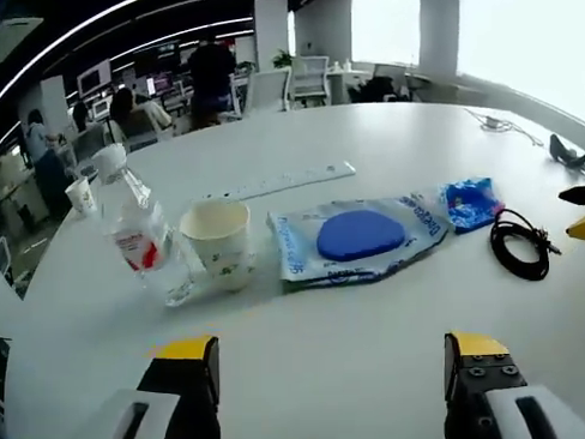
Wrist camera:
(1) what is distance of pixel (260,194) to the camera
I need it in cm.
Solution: 42.6
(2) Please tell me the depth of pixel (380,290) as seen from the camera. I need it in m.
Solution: 0.243
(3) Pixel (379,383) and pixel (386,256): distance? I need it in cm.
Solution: 14.7
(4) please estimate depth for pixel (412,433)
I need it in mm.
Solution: 123
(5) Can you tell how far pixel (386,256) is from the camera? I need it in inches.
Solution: 10.8
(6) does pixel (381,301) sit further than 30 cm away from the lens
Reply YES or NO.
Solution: NO.
